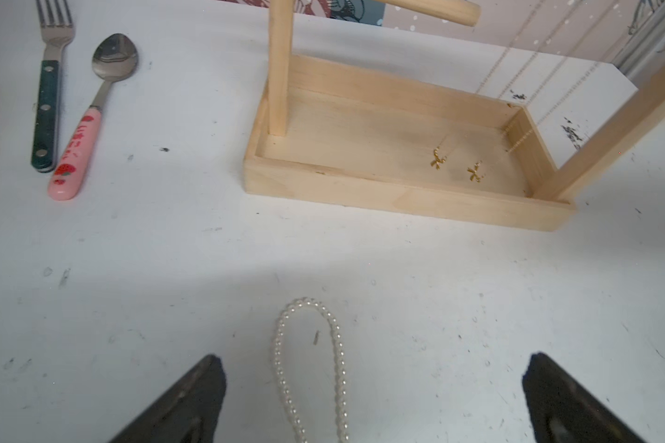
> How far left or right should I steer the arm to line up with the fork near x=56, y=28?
Left 31.0 centimetres.
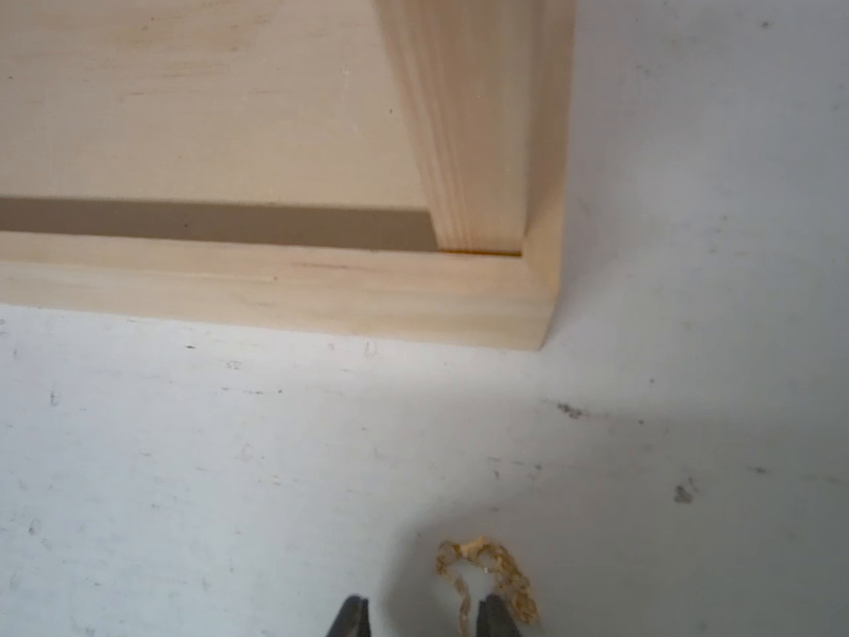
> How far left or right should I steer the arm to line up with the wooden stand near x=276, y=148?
Left 4.5 centimetres.
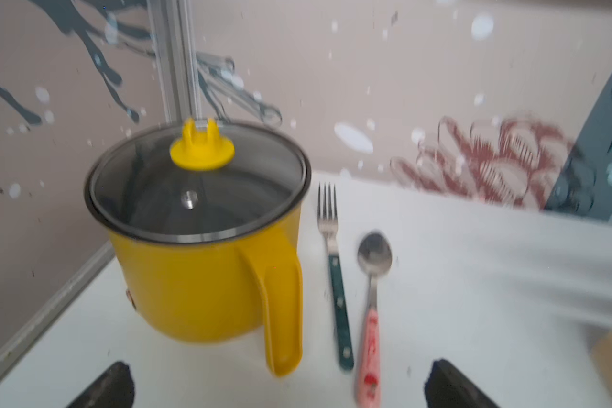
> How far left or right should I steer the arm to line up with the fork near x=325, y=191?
Right 6.8 centimetres.
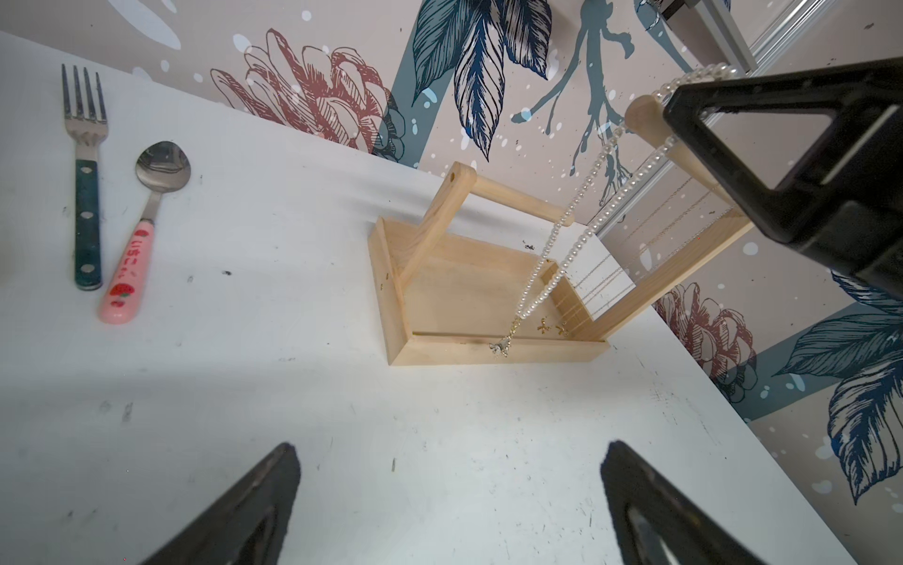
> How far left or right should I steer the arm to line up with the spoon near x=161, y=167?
Left 24.9 centimetres.
